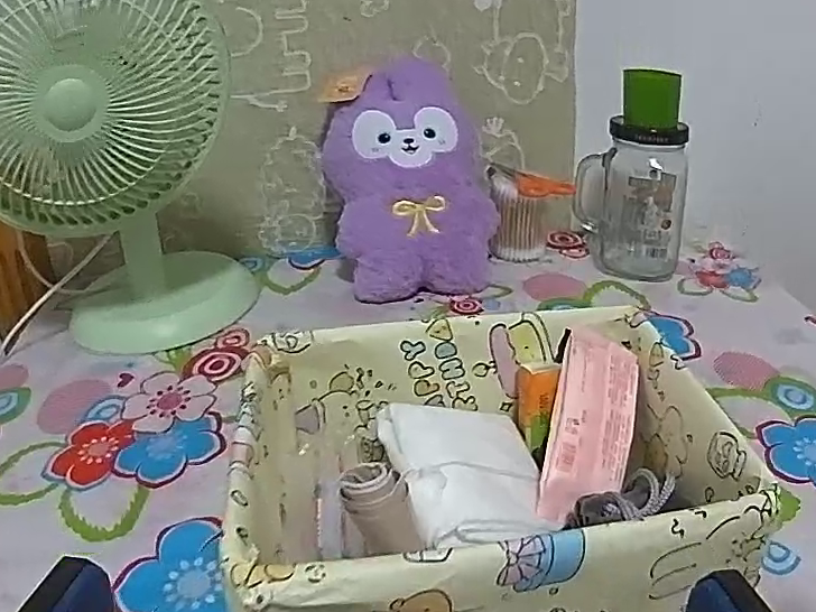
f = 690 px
Would the pink packet at pixel (x=596, y=400) have to move leftward in the image to sit directly above or below the purple plush toy? yes
Would the green desk fan be in the half of this photo touching the neighbouring image if the neighbour went on the right? no
A horizontal scan of the image sees the purple plush toy before the pink packet at pixel (x=596, y=400). At which edge, left or right, does the scan finish? right
Scanning the photo from top to bottom, which of the purple plush toy or the green desk fan would you reach first? the green desk fan
If a radar at the camera scanned the scene, which of the pink packet at pixel (x=596, y=400) or the purple plush toy would give the longer echo delay? the purple plush toy
After a quarter turn to the left, which edge would the green desk fan be closer to, the top or bottom? bottom
